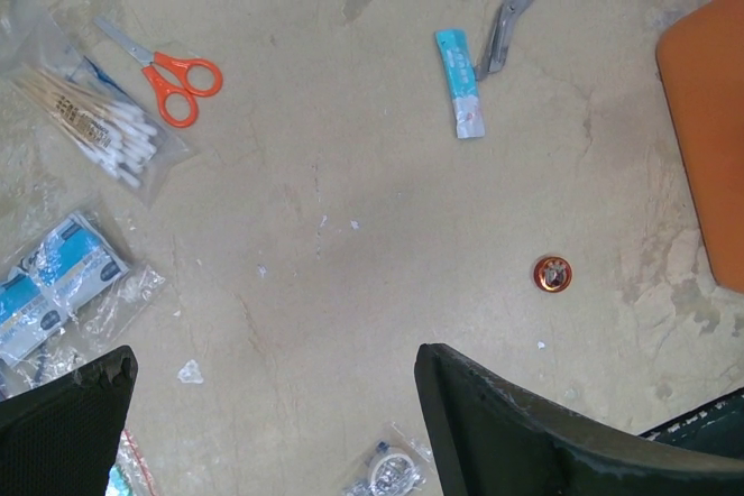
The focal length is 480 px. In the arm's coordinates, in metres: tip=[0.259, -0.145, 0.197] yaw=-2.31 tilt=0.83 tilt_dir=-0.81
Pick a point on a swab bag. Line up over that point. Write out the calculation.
Swab bag: at (91, 107)
Spot straight below the gripper: (274, 310)
Gap right in the picture ≈ -0.119 m
Gap up in the picture ≈ 0.130 m
Picture right, in the arm's axes = (cos(yaw), sin(yaw)) = (cos(-2.31), sin(-2.31)) = (-0.674, -0.739)
Picture up, in the arm's axes = (-sin(yaw), cos(yaw)) = (0.739, -0.674)
Move = gap right × picture right + gap up × picture up = -0.119 × (-0.674, -0.739) + 0.130 × (0.739, -0.674) = (0.176, 0.000) m
New position = tip + move = (0.259, -0.145) + (0.176, 0.000) = (0.435, -0.145) m
Length of the move = √(0.176² + 0.000²) = 0.176 m
Lined up before moving (within 0.02 m)? 0.176 ≥ 0.02, so no
